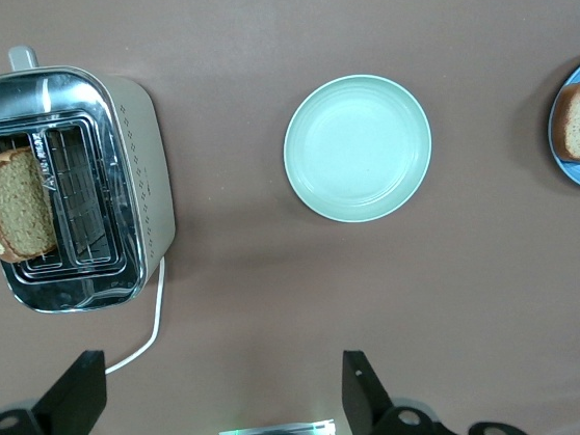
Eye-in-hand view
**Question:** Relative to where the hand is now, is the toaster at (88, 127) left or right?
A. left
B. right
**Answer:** A

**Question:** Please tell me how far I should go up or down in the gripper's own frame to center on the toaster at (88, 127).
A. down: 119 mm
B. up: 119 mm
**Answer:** B

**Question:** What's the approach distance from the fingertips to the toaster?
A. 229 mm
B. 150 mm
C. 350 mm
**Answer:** A

